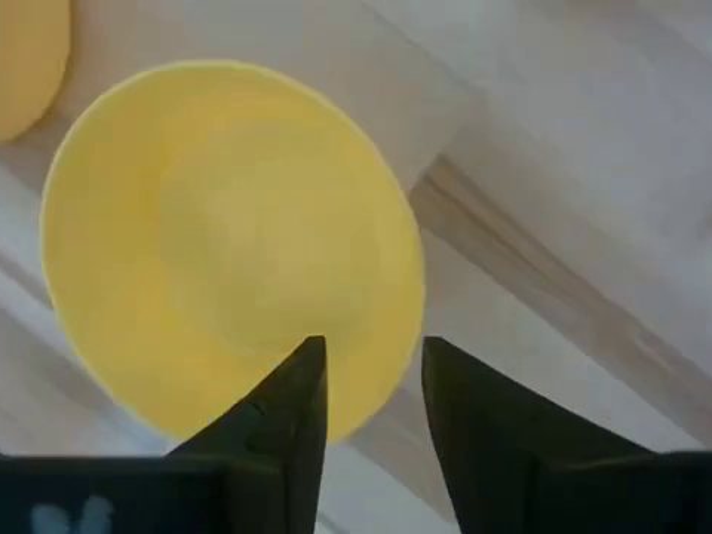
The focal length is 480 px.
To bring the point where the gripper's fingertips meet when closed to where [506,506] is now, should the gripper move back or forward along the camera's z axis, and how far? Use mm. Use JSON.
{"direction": "back", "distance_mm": 42}

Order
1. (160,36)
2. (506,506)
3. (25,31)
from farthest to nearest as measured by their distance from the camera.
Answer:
1. (160,36)
2. (25,31)
3. (506,506)

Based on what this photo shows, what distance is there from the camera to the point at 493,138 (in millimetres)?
160

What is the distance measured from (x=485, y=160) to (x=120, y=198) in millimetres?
121

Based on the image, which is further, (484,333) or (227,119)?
(484,333)

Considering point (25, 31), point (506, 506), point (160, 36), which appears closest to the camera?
point (506, 506)

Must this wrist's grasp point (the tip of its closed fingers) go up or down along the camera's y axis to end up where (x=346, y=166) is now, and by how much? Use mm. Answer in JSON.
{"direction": "up", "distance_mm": 51}

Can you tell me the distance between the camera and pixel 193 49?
0.169 metres

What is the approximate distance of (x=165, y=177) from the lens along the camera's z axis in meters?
0.158

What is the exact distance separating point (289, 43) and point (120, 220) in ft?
0.272

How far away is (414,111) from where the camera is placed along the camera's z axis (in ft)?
0.530

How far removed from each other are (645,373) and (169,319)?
0.168 metres

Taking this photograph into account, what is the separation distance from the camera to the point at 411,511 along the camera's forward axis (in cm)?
20.7

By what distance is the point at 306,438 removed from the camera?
2.84 inches

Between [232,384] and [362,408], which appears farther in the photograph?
[232,384]

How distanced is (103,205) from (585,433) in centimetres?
14.7

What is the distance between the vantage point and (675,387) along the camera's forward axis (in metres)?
0.171

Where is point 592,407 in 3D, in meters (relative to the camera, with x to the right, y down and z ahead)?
(0.086, 0.051, 0.179)

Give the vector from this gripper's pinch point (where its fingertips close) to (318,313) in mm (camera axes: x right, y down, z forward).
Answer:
(-18, -3, 59)

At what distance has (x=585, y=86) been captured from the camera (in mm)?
151

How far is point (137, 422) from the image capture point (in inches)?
8.85

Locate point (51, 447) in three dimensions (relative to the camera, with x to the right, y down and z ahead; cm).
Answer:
(-16.0, 9.5, 24.0)

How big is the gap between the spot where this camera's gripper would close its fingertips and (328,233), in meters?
0.062

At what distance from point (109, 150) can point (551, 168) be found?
0.138 meters

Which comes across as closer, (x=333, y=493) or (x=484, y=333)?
(x=484, y=333)

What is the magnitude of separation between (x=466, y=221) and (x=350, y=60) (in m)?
0.067

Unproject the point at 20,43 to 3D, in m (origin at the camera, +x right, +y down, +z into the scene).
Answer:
(-0.102, -0.068, 0.139)
